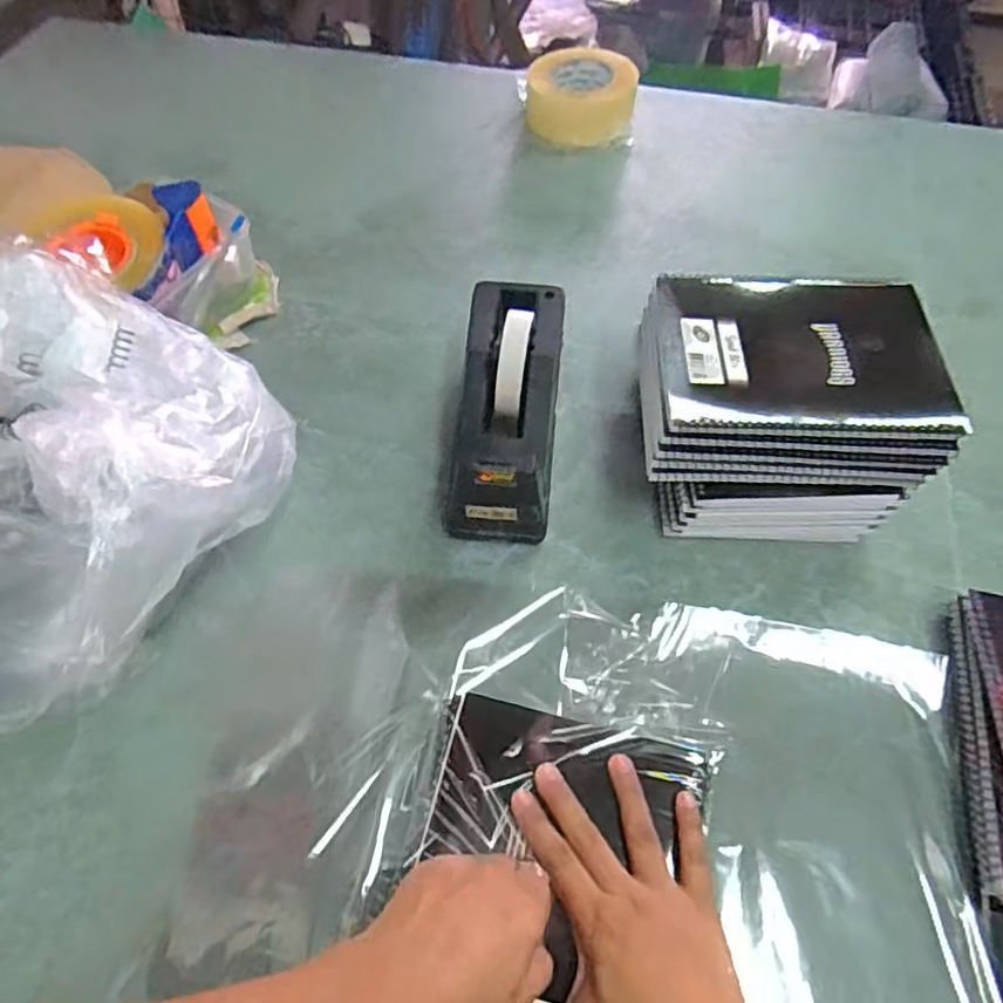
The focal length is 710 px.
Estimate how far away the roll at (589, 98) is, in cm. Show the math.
Opposite edges: (524, 98), (635, 98)
Physical size ≈ 13.9 cm
Size in pixels = 635 − 524 = 111 px
Distance from the camera = focal length × physical size / size in pixels = 710 × 13.9 / 111 = 88.9 cm
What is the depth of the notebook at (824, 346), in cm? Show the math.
Opposite edges: (638, 352), (945, 363)
Physical size ≈ 22.4 cm
Size in pixels = √((945 − 638)² + (363 − 352)²) = 307 px
Distance from the camera = focal length × physical size / size in pixels = 710 × 22.4 / 307 = 51.8 cm
